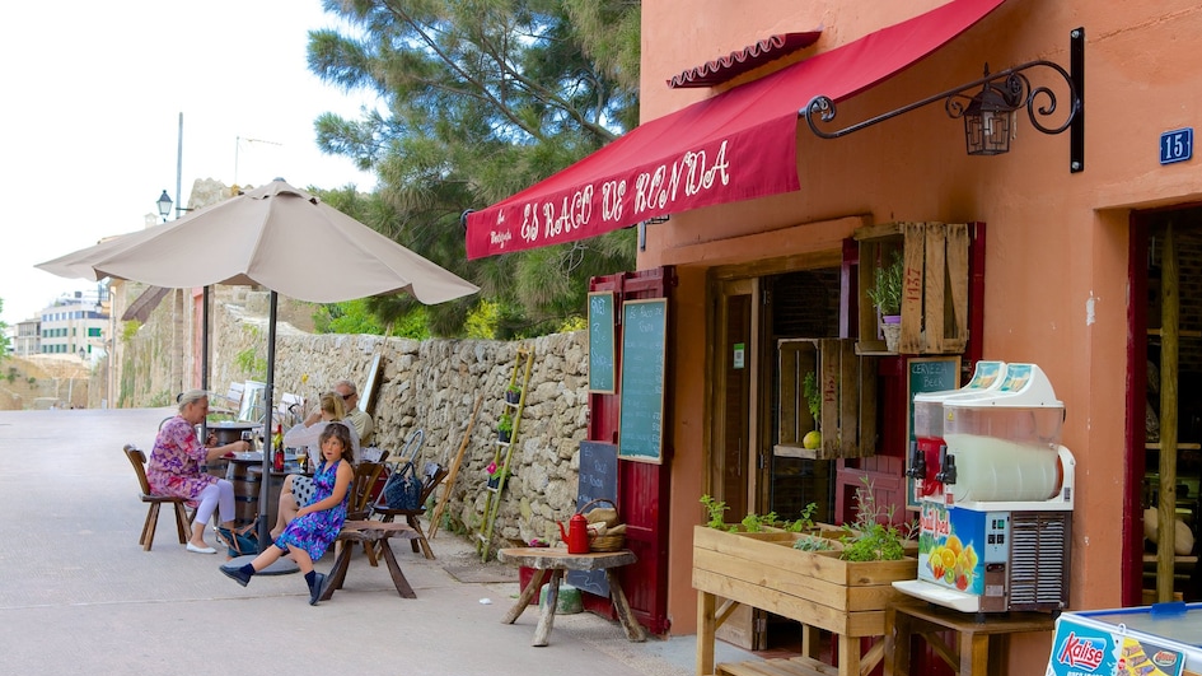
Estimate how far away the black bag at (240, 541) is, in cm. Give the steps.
Endpoints: (218, 540), (259, 540)
Actual size ≈ 32.5 cm
Size in pixels = 259 − 218 = 41 px
Focal length ≈ 1200 px
Depth = focal length × actual size / size in pixels = 1200 × 32.5 / 41 = 951.2 cm
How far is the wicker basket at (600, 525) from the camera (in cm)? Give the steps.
Endpoints: (602, 498), (602, 552)
Actual size ≈ 33.5 cm
Size in pixels = 552 − 498 = 54 px
Depth = focal length × actual size / size in pixels = 1200 × 33.5 / 54 = 744.4 cm
